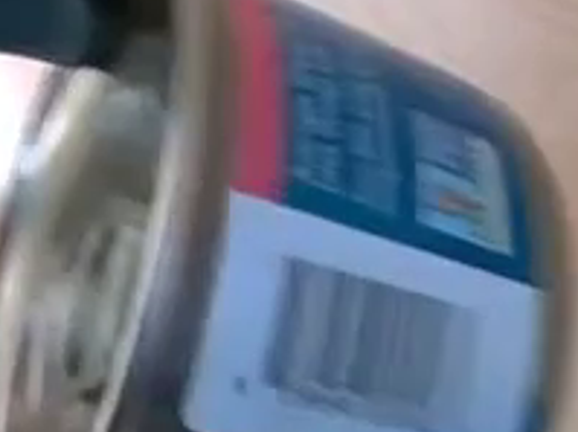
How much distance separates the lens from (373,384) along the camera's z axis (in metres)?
0.09

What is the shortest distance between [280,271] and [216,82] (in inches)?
0.72

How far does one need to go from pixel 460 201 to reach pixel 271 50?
2.4 cm

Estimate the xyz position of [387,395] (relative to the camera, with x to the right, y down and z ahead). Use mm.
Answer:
(9, 17, 89)

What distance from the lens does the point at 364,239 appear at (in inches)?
3.54

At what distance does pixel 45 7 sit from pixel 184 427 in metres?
0.07

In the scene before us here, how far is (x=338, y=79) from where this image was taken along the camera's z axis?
9.8cm

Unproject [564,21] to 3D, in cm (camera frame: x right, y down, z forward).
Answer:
(5.0, -3.5, 19.2)

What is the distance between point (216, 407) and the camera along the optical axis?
0.267 ft

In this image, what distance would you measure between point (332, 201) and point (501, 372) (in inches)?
0.96

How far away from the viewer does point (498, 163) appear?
10.5cm

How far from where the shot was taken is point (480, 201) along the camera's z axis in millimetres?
100

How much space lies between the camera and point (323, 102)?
9.5 cm

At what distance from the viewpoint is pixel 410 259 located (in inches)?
3.63

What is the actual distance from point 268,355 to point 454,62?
0.14 meters

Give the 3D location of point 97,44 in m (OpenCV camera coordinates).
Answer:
(-0.026, -0.023, 0.130)

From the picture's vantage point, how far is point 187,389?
80mm
